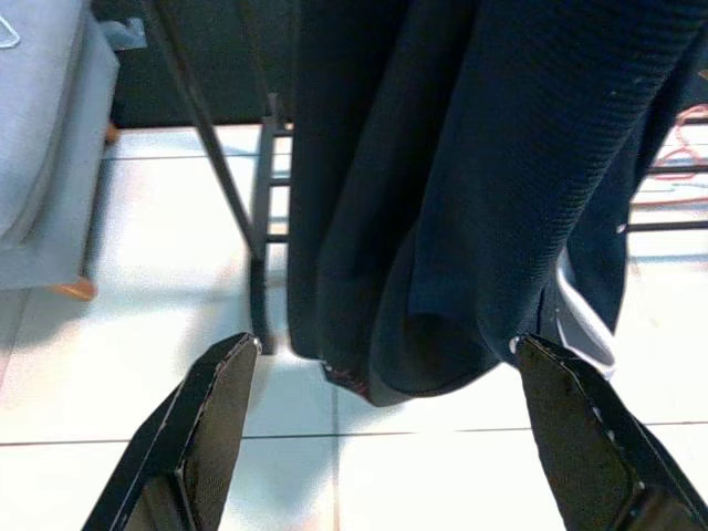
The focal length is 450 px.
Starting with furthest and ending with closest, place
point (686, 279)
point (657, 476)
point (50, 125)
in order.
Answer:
point (686, 279) > point (50, 125) > point (657, 476)

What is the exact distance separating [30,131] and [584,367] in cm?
67.3

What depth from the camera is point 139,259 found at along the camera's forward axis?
0.85 metres

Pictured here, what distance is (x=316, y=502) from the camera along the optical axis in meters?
0.67

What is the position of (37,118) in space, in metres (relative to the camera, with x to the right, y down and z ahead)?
(-0.405, -0.186, 0.561)

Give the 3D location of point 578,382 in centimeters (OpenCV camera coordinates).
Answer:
(4.1, 2.2, 8.3)

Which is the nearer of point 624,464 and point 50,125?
point 624,464

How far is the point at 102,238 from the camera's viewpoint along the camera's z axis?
34.09 inches

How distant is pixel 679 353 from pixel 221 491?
895 millimetres

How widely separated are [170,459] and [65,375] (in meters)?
0.85

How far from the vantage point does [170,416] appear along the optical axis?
0.08 metres

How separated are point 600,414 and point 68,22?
2.673 ft

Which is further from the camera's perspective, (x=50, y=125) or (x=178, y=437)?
(x=50, y=125)

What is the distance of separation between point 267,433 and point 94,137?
1.809 feet

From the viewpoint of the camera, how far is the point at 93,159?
71.9 centimetres

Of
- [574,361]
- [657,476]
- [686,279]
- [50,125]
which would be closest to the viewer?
[657,476]

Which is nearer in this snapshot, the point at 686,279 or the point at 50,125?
the point at 50,125

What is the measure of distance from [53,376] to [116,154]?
1.529 feet

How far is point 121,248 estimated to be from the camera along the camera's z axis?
858mm

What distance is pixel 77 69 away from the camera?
2.135ft

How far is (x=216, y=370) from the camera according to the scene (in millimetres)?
87

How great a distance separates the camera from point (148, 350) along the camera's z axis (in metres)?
0.78

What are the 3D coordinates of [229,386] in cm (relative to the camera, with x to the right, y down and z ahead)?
(-2.6, 2.4, 9.0)
